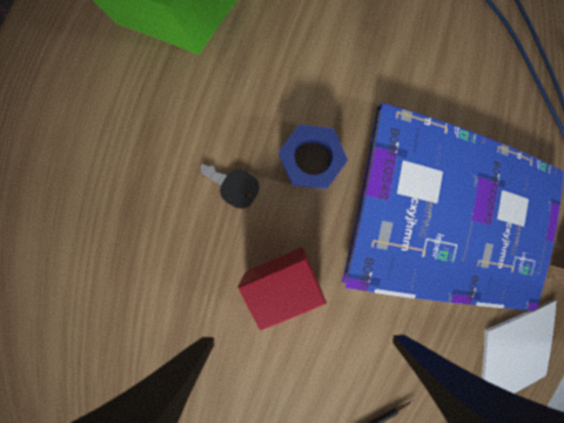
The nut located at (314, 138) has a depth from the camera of 19.4 centimeters.
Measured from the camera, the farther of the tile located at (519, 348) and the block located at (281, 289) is the tile.
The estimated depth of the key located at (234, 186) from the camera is 21.0 centimeters.
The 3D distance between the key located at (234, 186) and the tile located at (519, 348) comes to 29.8 centimeters.
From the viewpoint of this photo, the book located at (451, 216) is 19.8 centimeters away.
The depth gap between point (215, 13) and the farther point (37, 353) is 3.4 centimeters.
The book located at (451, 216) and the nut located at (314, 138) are 11.3 centimeters apart.
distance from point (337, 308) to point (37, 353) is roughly 30.2 centimeters
